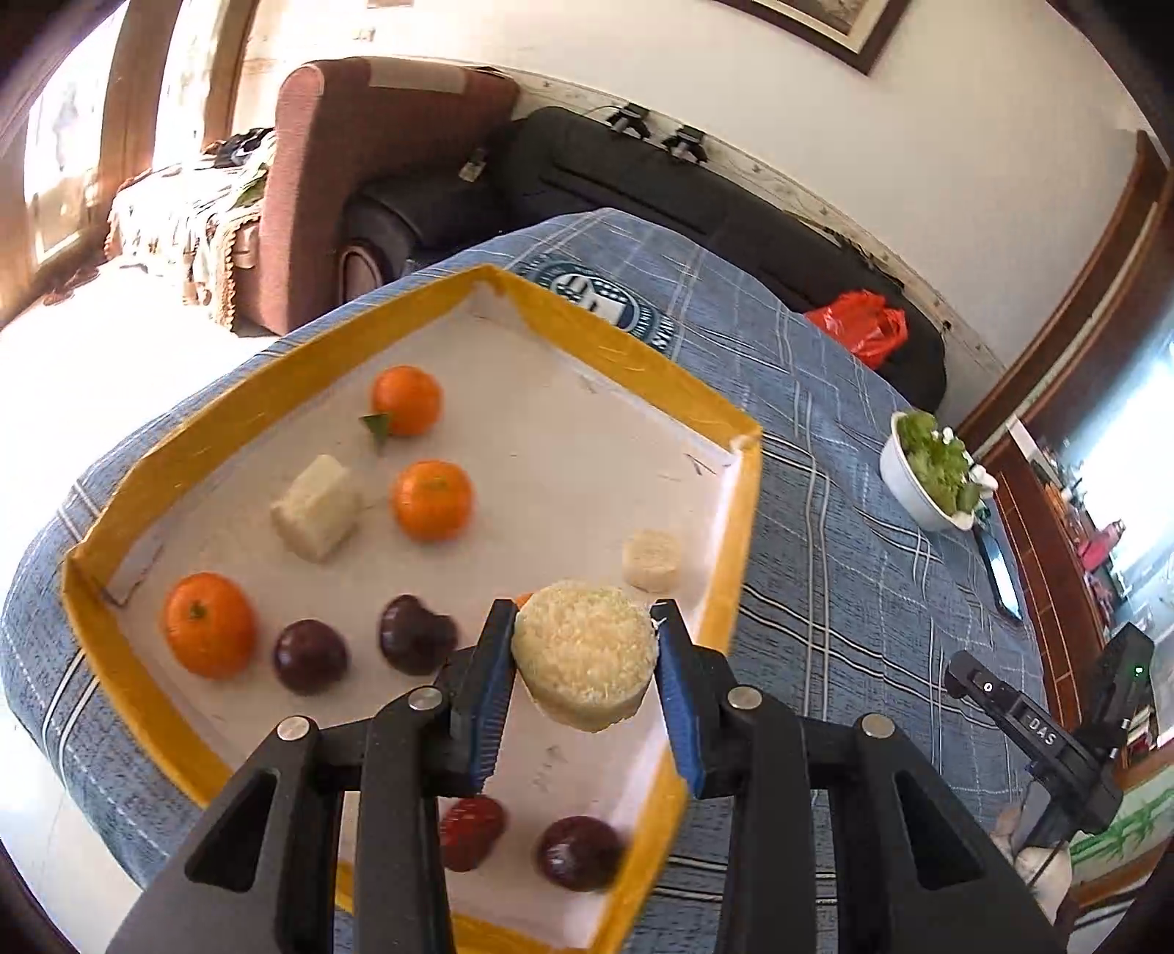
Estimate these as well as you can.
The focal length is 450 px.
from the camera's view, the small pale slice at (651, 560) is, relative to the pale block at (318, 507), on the right.
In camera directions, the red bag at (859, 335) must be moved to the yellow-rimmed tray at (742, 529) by 62.6cm left, 42.6cm down and 73.7cm back.
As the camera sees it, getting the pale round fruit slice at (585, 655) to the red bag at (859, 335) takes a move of 70.5cm right, 44.4cm up and 86.1cm forward.
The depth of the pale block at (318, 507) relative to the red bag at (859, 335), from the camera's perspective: closer.
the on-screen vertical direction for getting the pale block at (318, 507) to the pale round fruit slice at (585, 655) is down
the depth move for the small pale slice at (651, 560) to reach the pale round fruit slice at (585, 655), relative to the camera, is closer
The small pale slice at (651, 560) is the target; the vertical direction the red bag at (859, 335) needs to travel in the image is down.
